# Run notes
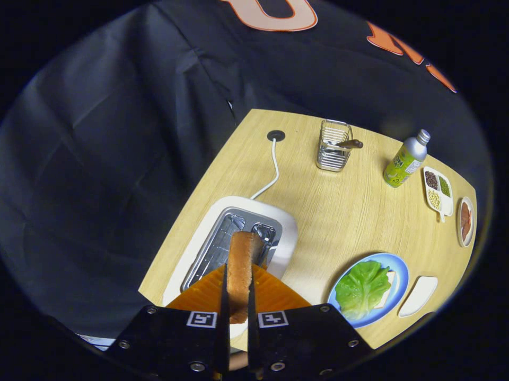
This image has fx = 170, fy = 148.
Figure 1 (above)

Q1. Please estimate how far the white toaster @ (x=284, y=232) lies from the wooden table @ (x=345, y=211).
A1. about 23.7 cm

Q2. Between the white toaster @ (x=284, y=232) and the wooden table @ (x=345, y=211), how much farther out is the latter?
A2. about 16.0 cm

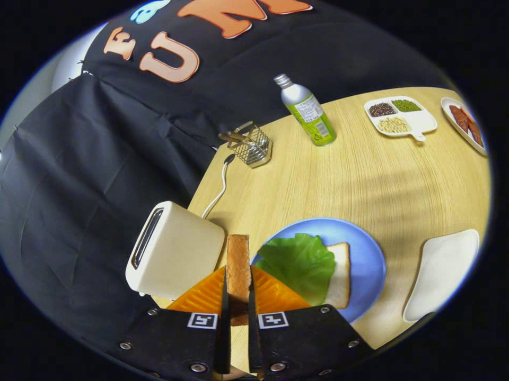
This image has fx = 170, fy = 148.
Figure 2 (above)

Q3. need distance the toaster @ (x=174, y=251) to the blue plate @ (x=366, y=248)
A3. about 30.7 cm

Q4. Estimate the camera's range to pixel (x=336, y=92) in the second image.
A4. about 45.2 cm

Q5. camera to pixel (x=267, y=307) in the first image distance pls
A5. about 7.6 cm

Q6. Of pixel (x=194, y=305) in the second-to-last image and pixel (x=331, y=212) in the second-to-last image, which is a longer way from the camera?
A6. pixel (x=331, y=212) in the second-to-last image

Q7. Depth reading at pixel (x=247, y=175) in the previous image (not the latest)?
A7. about 46.2 cm

